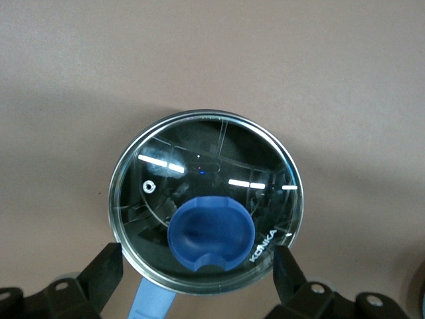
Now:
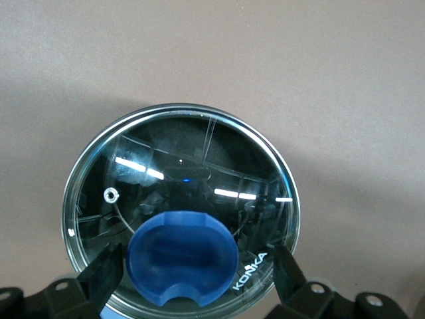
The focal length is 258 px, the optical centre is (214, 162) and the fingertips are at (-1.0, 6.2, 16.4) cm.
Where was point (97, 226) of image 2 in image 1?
[126, 214]
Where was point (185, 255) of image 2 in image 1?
[212, 231]
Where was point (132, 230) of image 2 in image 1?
[157, 216]
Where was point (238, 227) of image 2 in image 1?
[251, 211]
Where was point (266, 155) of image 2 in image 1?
[273, 149]
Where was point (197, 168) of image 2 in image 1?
[213, 162]
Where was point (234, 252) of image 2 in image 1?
[251, 227]
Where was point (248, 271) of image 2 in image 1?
[261, 245]
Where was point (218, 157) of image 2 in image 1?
[231, 152]
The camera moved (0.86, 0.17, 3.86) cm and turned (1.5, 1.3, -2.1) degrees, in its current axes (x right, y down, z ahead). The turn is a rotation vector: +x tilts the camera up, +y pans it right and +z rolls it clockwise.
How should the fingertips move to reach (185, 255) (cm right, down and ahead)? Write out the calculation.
Match in image 1: (212, 231)
Lens distortion: small
Corrected for the turn = (212, 231) rotated by (-1.5, -1.3, 2.1) degrees = (203, 238)
Shift in x = 203 - 185 = 18 px
Pixels from centre = 203 - 214 = -11 px
Depth = (focal length * move right - pixels from centre * move ahead) / shift = (258 * 0.86 - (-11) * 3.86) / 18 = (221.88 - (-42.46)) / 18 = 264.34 / 18 = 14.7 cm
Right of the camera = (x - centre x) * depth / focal length = (185 - 214) * 14.7 / 258 = -1.7 cm
Down from the camera = (y - centre y) * depth / focal length = (255 - 162) * 14.7 / 258 = 5.3 cm
From the fingertips = (right, down, depth) - fingertips = (-1.7, 5.3, 14.7) - (-1.0, 6.2, 16.4) = (-0.7, -0.9, -1.7) cm
Between the fingers? maybe
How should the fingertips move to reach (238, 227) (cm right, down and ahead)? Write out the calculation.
Match in image 1: (251, 211)
Lens distortion: small
Corrected for the turn = (251, 211) rotated by (-1.5, -1.3, 2.1) degrees = (243, 219)
Shift in y = 219 - 227 = -8 px, too small to triangulate
Depth: about 20.9 cm
Right of the camera = (x - centre x) * depth / focal length = (238 - 214) * 20.9 / 258 = 1.9 cm
Down from the camera = (y - centre y) * depth / focal length = (227 - 162) * 20.9 / 258 = 5.3 cm
From the fingertips = (right, down, depth) - fingertips = (1.9, 5.3, 20.9) - (-1.0, 6.2, 16.4) = (2.9, -0.9, 4.5) cm
Between the fingers? no
